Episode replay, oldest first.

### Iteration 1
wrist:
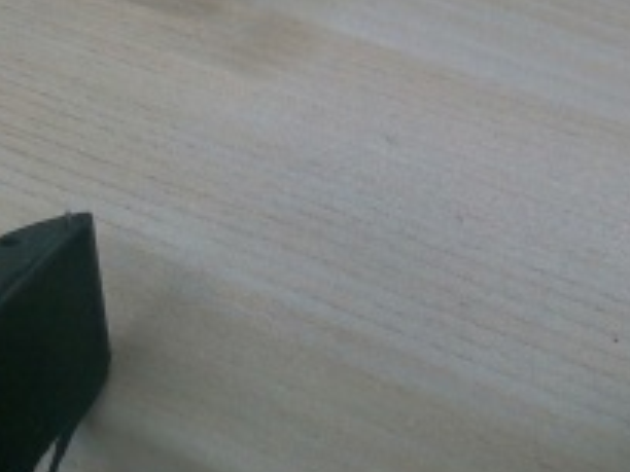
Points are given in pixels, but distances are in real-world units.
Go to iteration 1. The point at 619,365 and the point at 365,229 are 0.043 meters apart.

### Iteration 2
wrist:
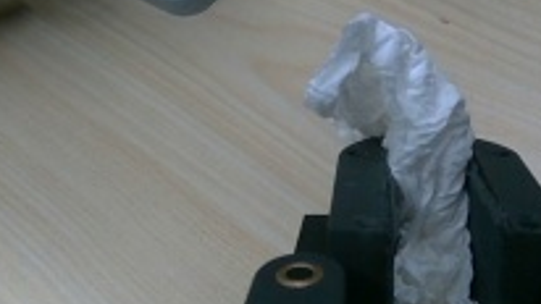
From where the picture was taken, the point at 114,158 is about 0.225 meters away.
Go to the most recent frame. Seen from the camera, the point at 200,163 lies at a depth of 0.214 meters.
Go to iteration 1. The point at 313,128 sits 0.116 meters from the camera.

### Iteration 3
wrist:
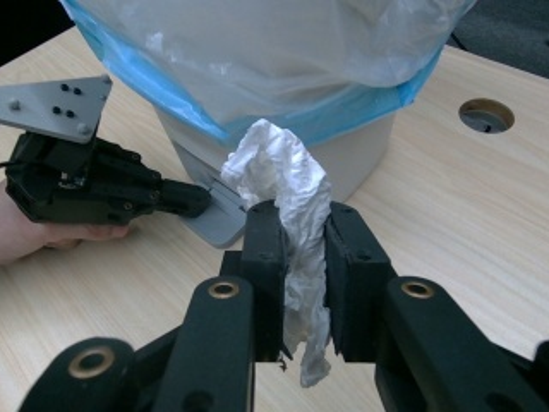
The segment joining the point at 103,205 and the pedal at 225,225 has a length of 0.096 meters.
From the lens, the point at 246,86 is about 0.174 meters away.

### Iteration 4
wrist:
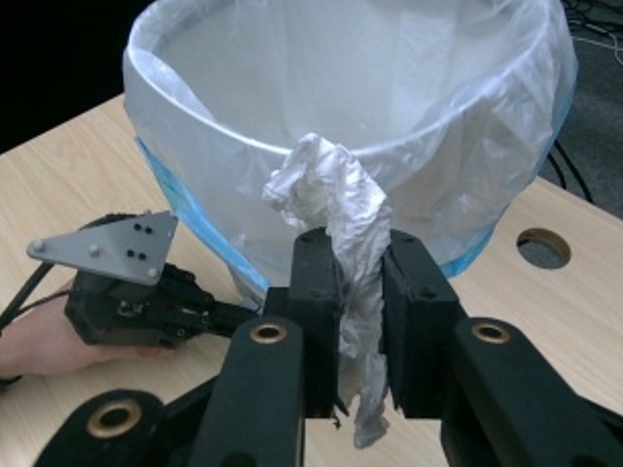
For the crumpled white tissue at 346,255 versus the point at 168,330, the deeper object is the point at 168,330.

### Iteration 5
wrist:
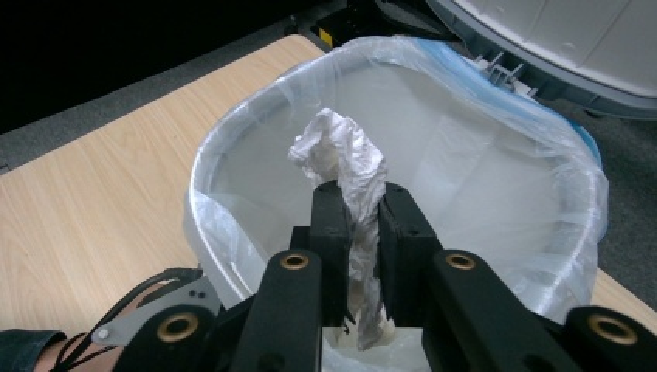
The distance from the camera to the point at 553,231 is 0.173 meters.
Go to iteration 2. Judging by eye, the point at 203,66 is 0.237 meters from the camera.
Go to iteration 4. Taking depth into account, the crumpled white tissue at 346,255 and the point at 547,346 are 0.339 meters apart.
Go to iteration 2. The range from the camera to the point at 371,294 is 0.073 meters.
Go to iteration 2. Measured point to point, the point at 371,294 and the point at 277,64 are 0.164 meters apart.
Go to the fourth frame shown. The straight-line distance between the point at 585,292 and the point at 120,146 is 0.536 meters.
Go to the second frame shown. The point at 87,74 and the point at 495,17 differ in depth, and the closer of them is the point at 495,17.
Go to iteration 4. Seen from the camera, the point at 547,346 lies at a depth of 0.365 meters.
